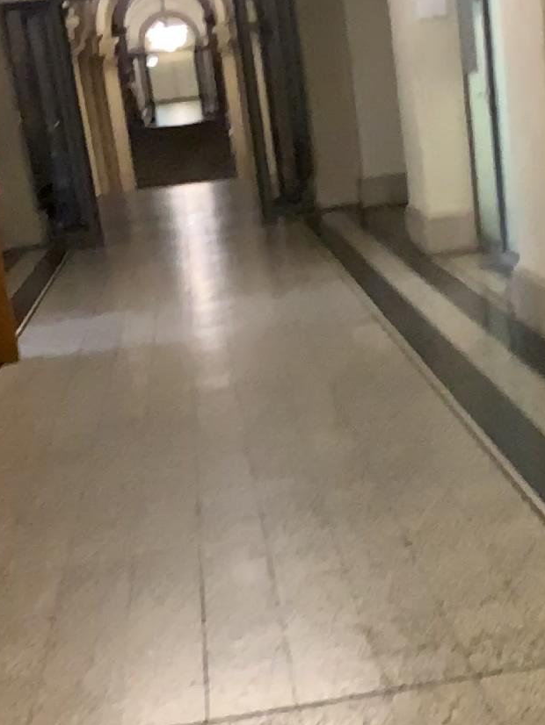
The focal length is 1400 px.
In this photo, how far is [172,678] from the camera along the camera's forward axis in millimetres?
3322

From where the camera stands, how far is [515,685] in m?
3.03

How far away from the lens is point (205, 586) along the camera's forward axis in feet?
12.8

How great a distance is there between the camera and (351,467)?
15.6 ft

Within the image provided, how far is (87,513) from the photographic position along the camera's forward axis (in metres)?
4.68
